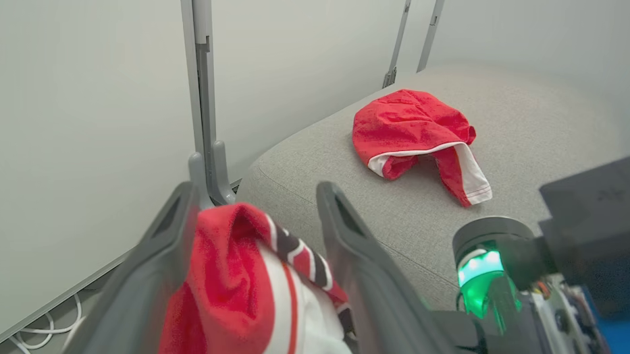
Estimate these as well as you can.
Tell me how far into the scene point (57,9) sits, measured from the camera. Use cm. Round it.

Around 41 cm.

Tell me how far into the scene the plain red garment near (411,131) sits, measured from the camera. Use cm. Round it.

Around 52 cm.

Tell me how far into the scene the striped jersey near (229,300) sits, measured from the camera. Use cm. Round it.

Around 10 cm.

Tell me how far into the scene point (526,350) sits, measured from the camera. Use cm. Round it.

Around 13 cm.

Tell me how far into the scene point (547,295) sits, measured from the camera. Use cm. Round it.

Around 14 cm.

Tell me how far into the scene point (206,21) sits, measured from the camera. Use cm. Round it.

Around 64 cm.

